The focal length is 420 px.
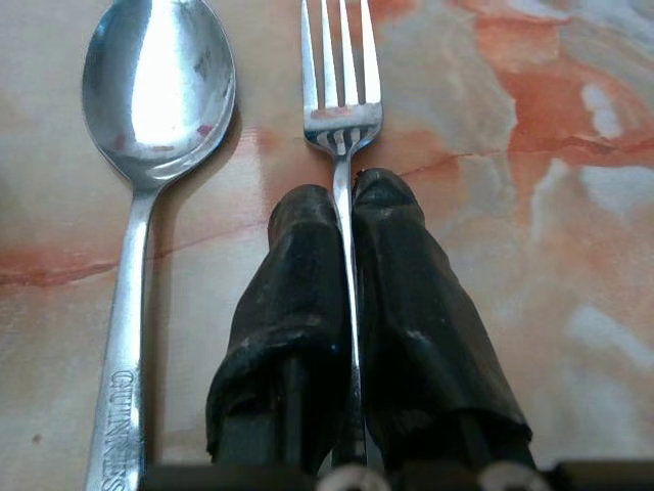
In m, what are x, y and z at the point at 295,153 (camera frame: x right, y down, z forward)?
(-0.008, -0.025, 0.115)

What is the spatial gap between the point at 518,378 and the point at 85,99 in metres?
0.13

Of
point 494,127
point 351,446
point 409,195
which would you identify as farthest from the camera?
point 494,127

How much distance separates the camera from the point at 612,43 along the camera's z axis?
0.15 m

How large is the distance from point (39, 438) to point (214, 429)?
0.128ft

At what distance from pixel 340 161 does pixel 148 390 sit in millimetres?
77

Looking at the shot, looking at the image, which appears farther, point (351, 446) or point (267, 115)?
point (267, 115)

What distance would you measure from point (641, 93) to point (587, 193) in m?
0.06

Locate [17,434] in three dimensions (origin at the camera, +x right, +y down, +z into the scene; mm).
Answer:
(-59, 37, 79)

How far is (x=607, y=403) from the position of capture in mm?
90

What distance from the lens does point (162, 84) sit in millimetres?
111

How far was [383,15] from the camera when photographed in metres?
0.14

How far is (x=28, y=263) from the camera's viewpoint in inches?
3.77

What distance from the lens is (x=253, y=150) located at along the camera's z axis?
0.11m

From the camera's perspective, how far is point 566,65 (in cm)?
14.5

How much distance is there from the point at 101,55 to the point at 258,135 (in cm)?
4.7

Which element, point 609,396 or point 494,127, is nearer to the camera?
point 609,396

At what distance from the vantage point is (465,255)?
0.10 m

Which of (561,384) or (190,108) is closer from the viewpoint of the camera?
(561,384)

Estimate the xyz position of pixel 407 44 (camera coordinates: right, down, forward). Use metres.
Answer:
(0.029, -0.068, 0.140)

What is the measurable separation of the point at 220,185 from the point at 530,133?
0.10 m

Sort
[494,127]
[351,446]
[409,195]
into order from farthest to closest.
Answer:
1. [494,127]
2. [409,195]
3. [351,446]

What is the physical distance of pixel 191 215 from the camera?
0.10 m
